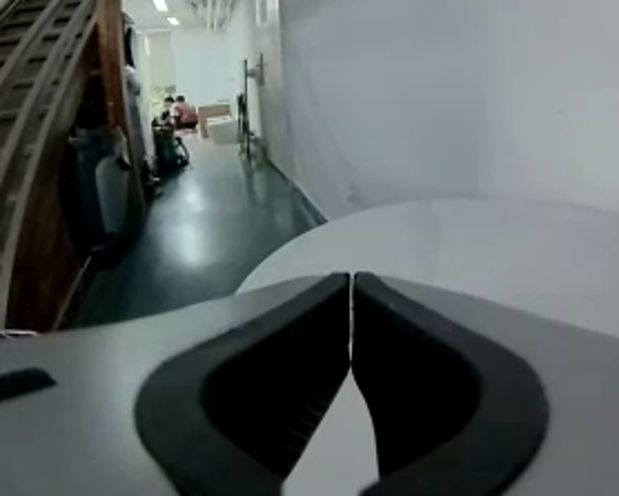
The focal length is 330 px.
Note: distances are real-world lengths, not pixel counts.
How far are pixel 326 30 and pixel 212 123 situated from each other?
291.6 centimetres

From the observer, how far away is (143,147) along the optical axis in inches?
98.83

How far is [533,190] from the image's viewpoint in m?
0.51

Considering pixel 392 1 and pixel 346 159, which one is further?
pixel 346 159

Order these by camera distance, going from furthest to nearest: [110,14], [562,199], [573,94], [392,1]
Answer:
[110,14], [392,1], [562,199], [573,94]

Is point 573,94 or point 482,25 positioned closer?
point 573,94

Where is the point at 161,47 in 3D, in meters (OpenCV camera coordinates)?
(-1.789, -2.134, 3.283)

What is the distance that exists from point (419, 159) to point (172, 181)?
2.60m

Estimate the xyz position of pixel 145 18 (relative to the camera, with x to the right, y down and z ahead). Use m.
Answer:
(-1.995, -2.423, 3.106)

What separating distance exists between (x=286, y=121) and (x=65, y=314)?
168.1cm

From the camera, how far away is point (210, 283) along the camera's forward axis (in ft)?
5.22

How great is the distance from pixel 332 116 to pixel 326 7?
469 mm

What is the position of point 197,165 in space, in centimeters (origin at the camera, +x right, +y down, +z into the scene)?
(-115.6, -78.0, 335.0)

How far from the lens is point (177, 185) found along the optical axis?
2822 millimetres

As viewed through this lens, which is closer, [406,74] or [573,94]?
[573,94]

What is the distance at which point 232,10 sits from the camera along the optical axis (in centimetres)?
309.6

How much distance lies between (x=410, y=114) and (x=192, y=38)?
3.58 meters

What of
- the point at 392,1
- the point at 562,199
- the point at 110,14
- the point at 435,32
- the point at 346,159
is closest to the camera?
the point at 562,199

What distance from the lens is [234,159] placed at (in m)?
3.47

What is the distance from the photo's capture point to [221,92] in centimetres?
364.5

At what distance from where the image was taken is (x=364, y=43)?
3.014 feet

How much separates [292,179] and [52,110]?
157.4 cm

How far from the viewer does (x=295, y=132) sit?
206.4 cm
